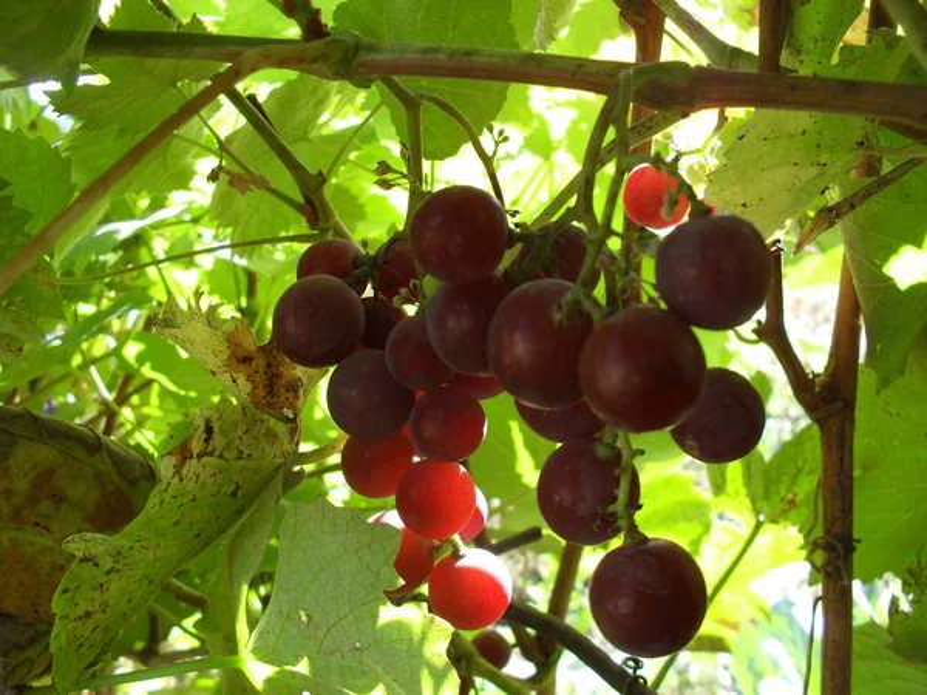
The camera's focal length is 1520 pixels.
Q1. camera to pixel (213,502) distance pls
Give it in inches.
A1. 13 inches

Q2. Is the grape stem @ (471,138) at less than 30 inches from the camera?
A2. yes

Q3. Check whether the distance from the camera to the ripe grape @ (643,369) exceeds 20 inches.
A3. no

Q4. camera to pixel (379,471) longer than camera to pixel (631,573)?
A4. yes

